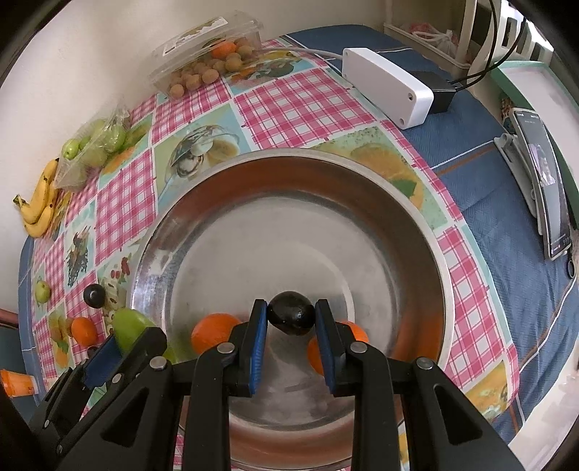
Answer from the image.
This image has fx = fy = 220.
The z-distance from the camera to the point at (371, 253) is fifteen centimetres.
Between the point at (320, 261) and the point at (205, 340), the one that lies farther from the camera is the point at (320, 261).
The point at (129, 110) has a depth from the camera of thirty centimetres.
Taking the point at (421, 264) as the reference, the point at (214, 249) is farther away by five centimetres.
The distance between the camera and the point at (358, 192) comes out to fourteen centimetres.
As the crow flies, the point at (358, 192) to the point at (421, 264) is six centimetres.
